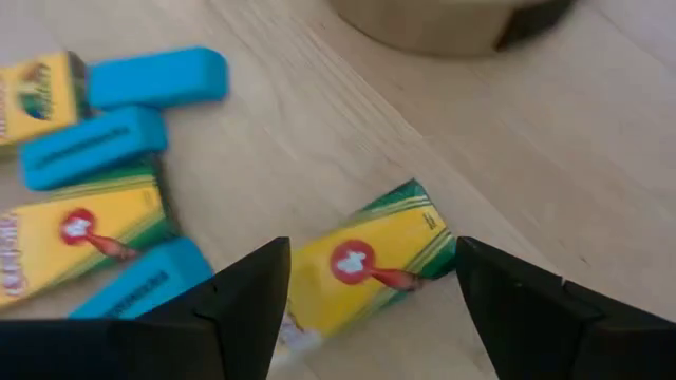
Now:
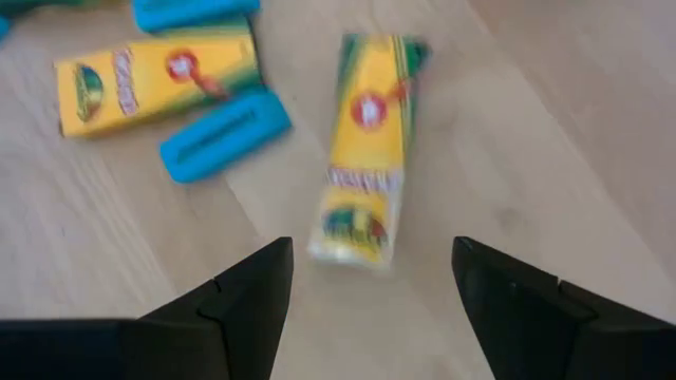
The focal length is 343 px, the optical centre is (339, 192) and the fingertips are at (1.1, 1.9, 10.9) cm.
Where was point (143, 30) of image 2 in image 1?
[32, 189]
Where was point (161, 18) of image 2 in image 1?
[52, 175]
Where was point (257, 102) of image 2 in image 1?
[167, 258]
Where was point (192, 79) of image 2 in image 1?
[90, 241]
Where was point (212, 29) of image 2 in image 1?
[111, 181]
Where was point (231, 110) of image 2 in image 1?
[137, 273]
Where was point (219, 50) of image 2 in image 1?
[120, 203]
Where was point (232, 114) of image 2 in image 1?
[138, 278]
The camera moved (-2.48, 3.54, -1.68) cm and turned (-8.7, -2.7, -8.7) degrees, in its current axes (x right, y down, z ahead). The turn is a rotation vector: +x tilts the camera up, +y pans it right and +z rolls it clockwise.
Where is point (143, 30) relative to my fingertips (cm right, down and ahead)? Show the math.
Same point in image 1: (32, 189)
Lens distortion: small
With the camera's turn undone = (32, 189) rotated by (8.7, 2.7, 8.7) degrees = (61, 93)
Parallax in x = 61 - 143 = -82 px
Pixels from centre = 61 - 339 = -278 px
Depth = (focal length * move right - pixels from centre * move ahead) / parallax = (343 * (-2.48) - (-278) * (-1.68)) / (-82) = (-850.64 - 467.04) / (-82) = -1317.68 / (-82) = 16.1 cm
Right of the camera = (x - centre x) * depth / focal length = (143 - 339) * 16.1 / 343 = -9.2 cm
Down from the camera = (y - centre y) * depth / focal length = (30 - 192) * 16.1 / 343 = -7.6 cm
From the fingertips = (right, down, depth) - fingertips = (-9.2, -7.6, 16.1) - (1.1, 1.9, 10.9) = (-10.3, -9.5, 5.2) cm
Would the fingertips close on that exact spot? no
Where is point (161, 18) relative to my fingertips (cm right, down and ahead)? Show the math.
Same point in image 1: (52, 175)
Lens distortion: small
With the camera's turn undone = (52, 175) rotated by (8.7, 2.7, 8.7) degrees = (80, 82)
Parallax in x = 80 - 161 = -81 px
Pixels from centre = 80 - 339 = -259 px
Depth = (focal length * move right - pixels from centre * move ahead) / parallax = (343 * (-2.48) - (-259) * (-1.68)) / (-81) = (-850.64 - 435.12) / (-81) = -1285.76 / (-81) = 15.9 cm
Right of the camera ≈ -8.4 cm
Down from the camera ≈ -8.2 cm
From the fingertips = (right, down, depth) - fingertips = (-8.4, -8.2, 15.9) - (1.1, 1.9, 10.9) = (-9.5, -10.1, 5.0) cm
Would the fingertips close on that exact spot? no
